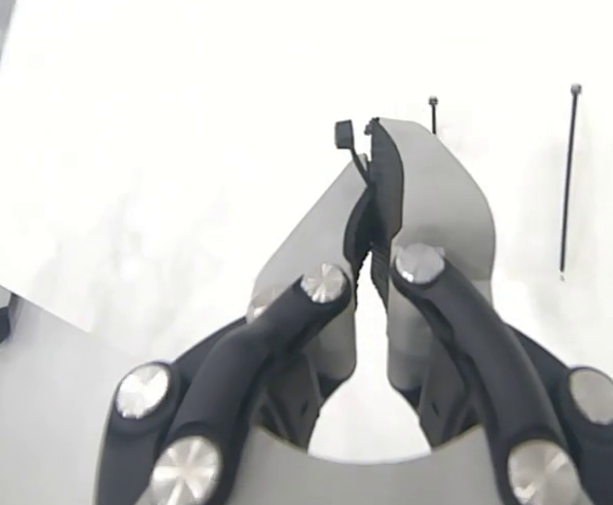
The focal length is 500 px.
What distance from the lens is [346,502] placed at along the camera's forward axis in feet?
0.20

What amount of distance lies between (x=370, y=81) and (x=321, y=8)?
2.89 inches

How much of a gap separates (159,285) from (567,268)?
1.019 feet

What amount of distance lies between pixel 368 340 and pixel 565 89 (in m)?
0.19

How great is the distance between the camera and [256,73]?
35.2cm

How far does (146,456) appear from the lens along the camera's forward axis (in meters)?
0.07

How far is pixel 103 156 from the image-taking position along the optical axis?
0.46 meters

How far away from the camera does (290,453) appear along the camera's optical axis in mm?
68

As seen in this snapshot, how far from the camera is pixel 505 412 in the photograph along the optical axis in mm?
63

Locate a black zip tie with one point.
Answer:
[343, 139]

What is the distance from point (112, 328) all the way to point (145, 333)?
41mm

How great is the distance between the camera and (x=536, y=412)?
62 mm

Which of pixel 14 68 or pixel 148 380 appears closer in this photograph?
pixel 148 380

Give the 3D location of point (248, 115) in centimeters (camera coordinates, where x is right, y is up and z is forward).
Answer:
(-4.0, 10.9, 35.8)

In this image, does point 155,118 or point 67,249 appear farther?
point 67,249

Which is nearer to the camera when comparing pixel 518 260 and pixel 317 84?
pixel 518 260

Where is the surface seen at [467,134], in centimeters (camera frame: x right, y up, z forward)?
(10.0, 7.2, 26.1)

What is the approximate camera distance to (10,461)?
1859mm
